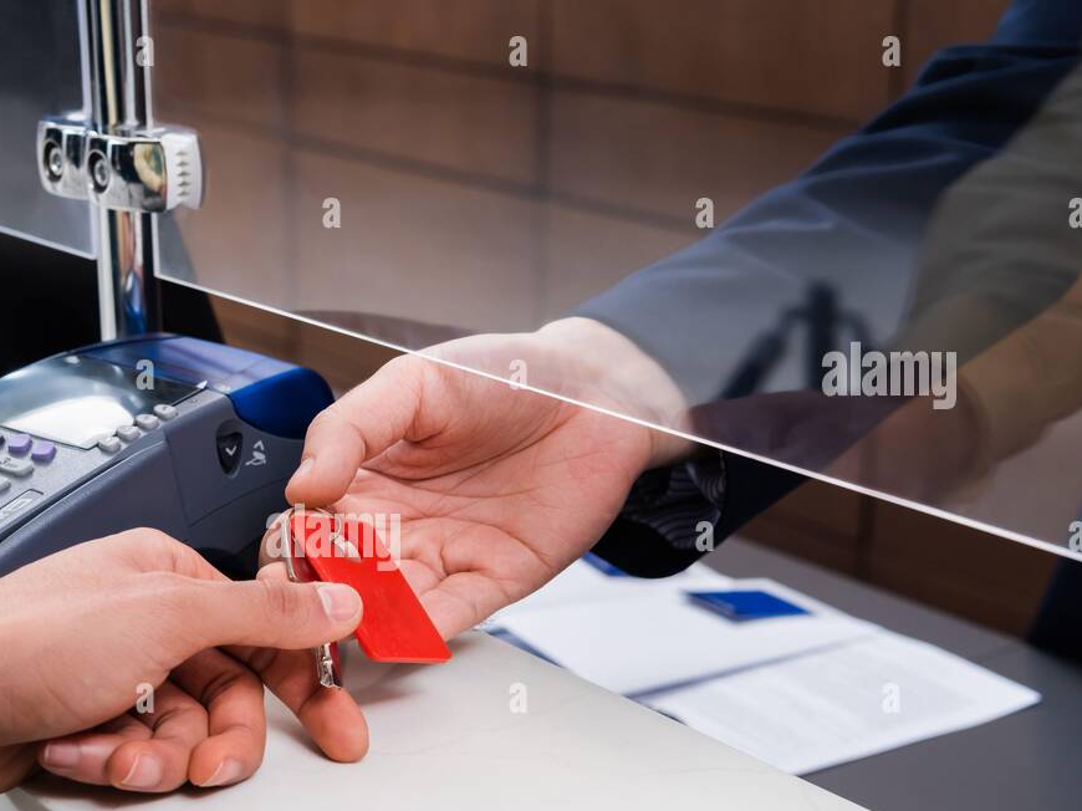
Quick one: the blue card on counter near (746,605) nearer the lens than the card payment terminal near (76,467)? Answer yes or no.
no
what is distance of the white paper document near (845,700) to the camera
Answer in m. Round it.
Estimated at 1.09m.
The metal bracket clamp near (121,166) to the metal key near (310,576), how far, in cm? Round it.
My estimate is 23cm.
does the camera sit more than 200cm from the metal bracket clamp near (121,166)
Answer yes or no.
no
